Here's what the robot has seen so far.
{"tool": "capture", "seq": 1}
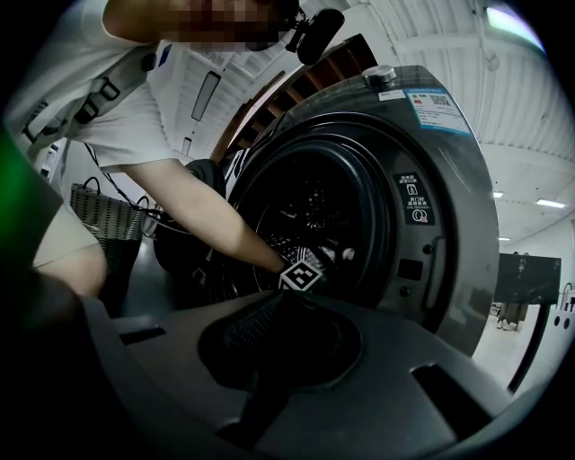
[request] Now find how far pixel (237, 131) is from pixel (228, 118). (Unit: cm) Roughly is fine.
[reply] 112cm
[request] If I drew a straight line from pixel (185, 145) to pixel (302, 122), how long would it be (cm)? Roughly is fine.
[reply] 418cm
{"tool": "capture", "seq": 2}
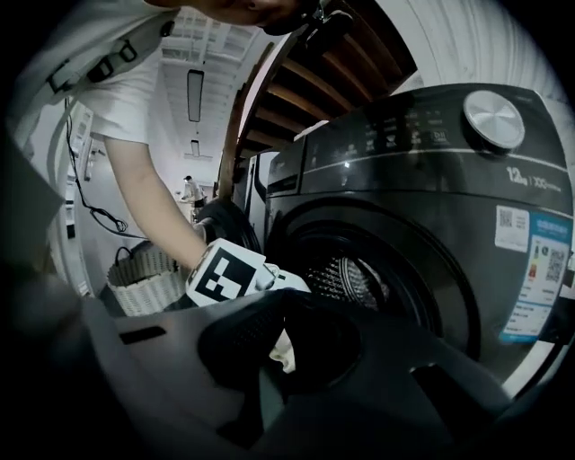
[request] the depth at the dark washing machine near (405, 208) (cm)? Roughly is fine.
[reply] 11cm
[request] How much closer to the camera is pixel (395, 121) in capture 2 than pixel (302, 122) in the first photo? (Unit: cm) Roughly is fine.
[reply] 13cm
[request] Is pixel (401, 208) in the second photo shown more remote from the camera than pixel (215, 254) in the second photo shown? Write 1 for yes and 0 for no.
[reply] 0
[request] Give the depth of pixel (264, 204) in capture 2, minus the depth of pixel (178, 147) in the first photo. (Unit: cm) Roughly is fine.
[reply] -273cm
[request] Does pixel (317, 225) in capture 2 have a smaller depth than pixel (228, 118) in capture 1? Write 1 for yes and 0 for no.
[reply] 1
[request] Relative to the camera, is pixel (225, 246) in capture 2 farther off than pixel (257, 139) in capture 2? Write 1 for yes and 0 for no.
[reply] 0
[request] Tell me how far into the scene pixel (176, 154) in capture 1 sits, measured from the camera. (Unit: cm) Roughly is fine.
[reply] 366cm
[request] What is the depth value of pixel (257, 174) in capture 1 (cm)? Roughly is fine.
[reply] 33cm
